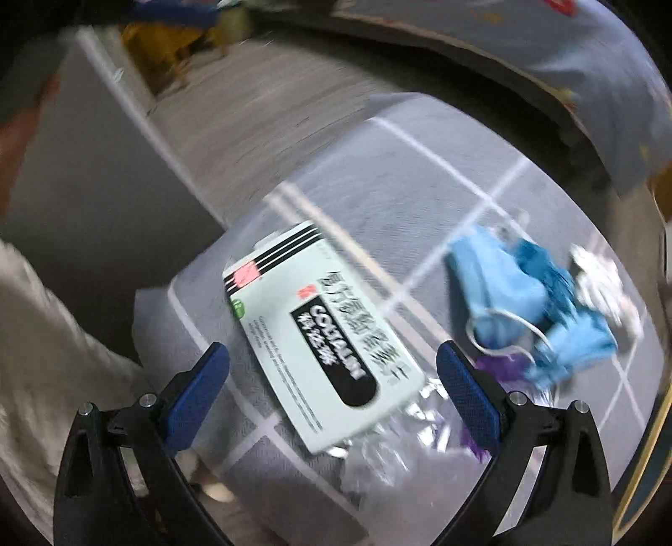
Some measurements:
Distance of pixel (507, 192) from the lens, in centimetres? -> 18.9 cm
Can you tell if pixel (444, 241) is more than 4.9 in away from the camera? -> yes
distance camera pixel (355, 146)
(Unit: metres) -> 0.214 m
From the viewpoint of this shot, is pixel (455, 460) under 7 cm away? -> no
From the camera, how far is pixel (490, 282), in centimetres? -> 13.9 cm
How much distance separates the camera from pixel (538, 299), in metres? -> 0.125 m
